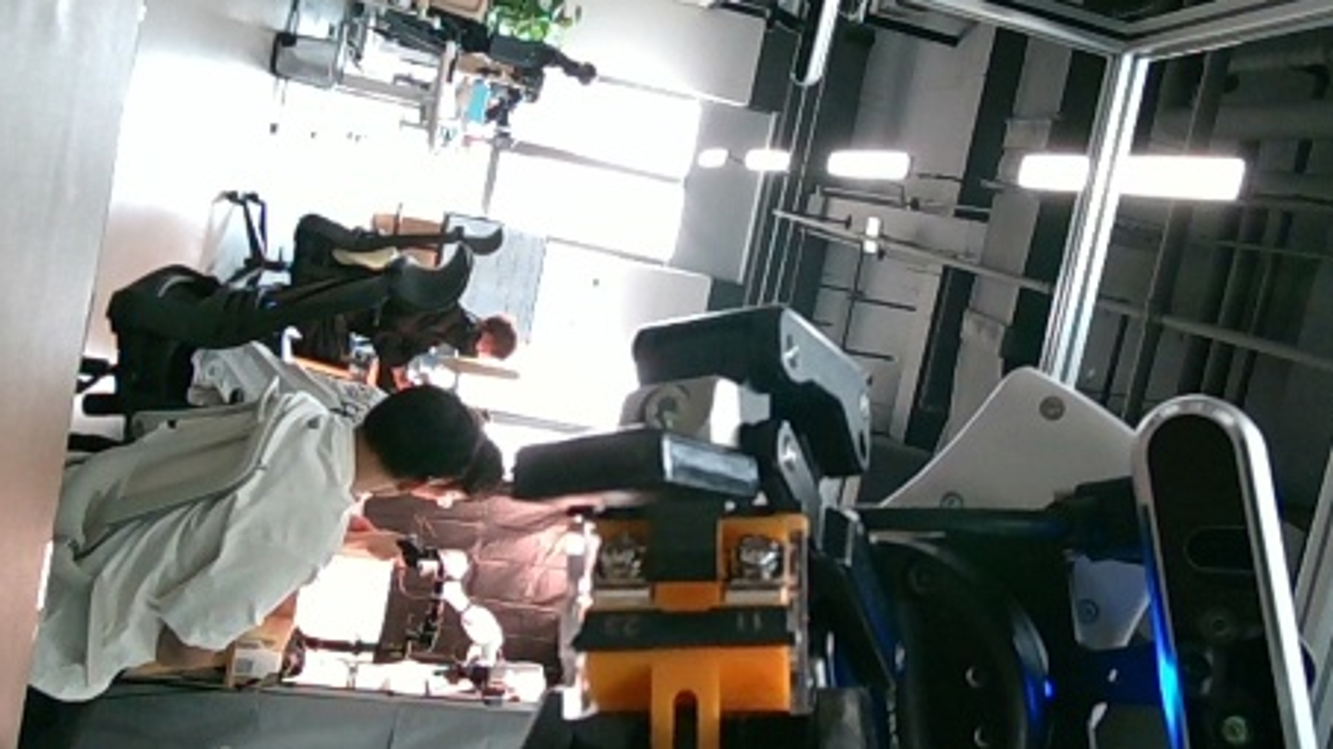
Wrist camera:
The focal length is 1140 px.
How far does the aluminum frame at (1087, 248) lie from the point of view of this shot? 149.3 cm
